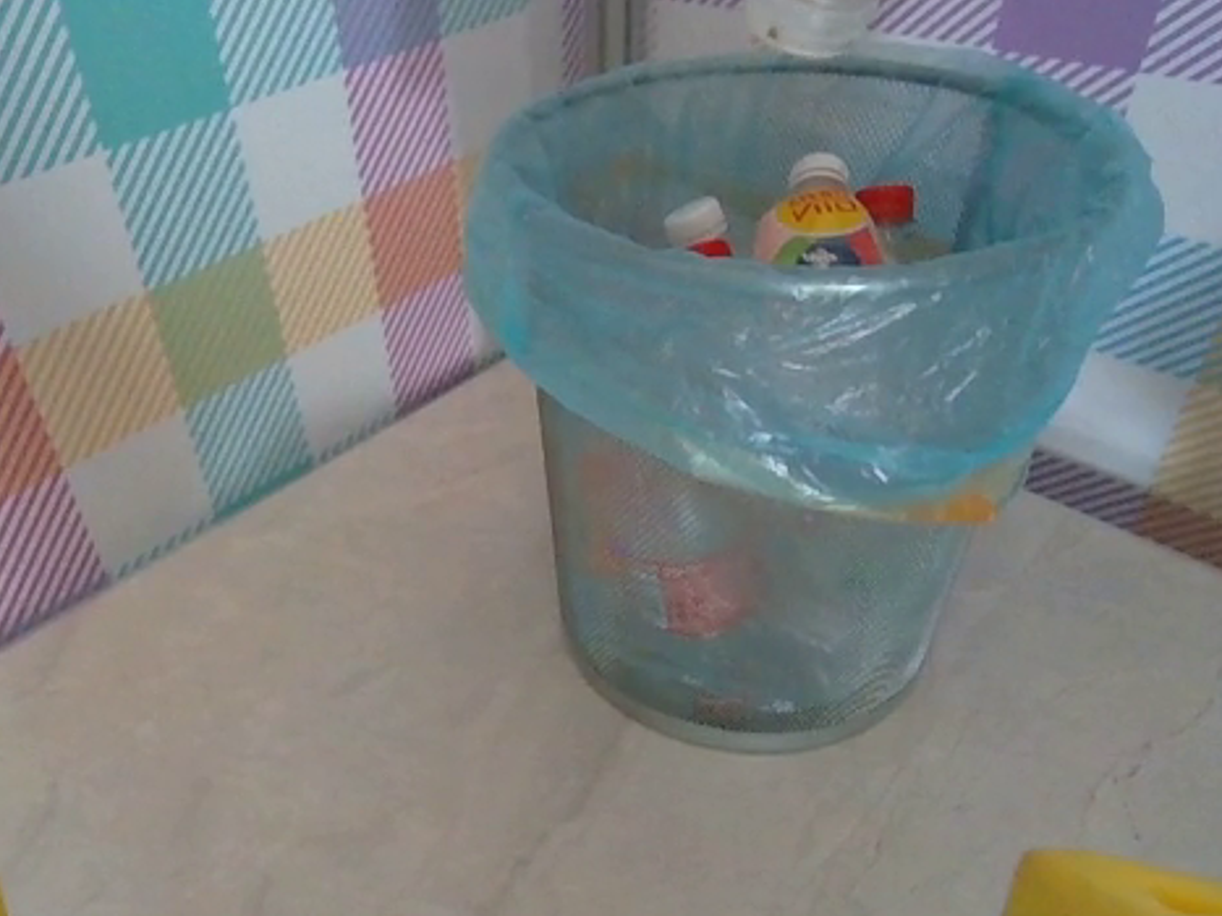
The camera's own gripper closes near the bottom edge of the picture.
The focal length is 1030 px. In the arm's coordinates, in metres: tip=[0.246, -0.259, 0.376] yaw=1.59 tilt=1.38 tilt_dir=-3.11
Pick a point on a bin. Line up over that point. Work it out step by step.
Bin: at (802, 383)
Where the gripper would land: below the image
Gap right in the image: about 0.104 m
Gap up in the image: about 0.272 m
Image right, in the arm's axes = (cos(yaw), sin(yaw)) = (cos(1.59), sin(1.59)) = (-0.019, 1.000)
Image up, in the arm's axes = (-sin(yaw), cos(yaw)) = (-1.000, -0.019)
Move = gap right * image right + gap up * image up = 0.104 * (-0.019, 1.000) + 0.272 * (-1.000, -0.019) = (-0.274, 0.099) m
Goal = tip + move = (0.246, -0.259) + (-0.274, 0.099) = (-0.028, -0.160) m
Length of the move = sqrt((-0.274)^2 + 0.099^2) = 0.291 m
Lined up already (within 0.02 m)? 0.291 >= 0.02, so no
